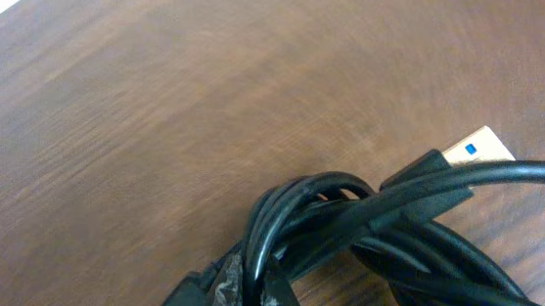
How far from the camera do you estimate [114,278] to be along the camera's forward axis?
0.164 m

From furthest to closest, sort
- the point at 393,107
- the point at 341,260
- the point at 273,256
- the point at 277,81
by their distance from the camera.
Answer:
the point at 277,81
the point at 393,107
the point at 341,260
the point at 273,256

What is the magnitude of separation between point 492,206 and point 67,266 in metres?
0.217

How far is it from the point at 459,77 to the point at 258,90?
0.105 metres

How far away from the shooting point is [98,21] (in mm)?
269

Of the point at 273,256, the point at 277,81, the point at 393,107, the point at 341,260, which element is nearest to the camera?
the point at 273,256

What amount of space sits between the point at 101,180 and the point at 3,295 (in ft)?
0.284

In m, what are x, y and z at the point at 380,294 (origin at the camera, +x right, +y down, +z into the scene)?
(0.044, 0.058, 0.130)

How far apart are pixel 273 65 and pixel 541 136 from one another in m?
0.135

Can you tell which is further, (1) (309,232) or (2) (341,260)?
(2) (341,260)

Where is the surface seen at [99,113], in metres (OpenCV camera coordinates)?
(-0.123, -0.028, 0.220)

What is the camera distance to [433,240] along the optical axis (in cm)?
10.3

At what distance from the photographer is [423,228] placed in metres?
0.103

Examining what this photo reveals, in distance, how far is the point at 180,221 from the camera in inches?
6.60

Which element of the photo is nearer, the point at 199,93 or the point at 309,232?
the point at 309,232

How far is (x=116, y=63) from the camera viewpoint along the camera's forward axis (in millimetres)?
239

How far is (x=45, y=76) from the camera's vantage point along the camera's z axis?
25.8 centimetres

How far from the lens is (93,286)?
16.5 cm

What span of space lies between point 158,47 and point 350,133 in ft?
0.517

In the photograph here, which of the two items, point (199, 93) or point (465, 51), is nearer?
point (465, 51)

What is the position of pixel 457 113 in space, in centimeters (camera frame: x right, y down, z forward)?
(8.7, -1.8, 15.3)

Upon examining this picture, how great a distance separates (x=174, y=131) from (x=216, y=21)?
0.088 m

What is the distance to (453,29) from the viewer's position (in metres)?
0.172
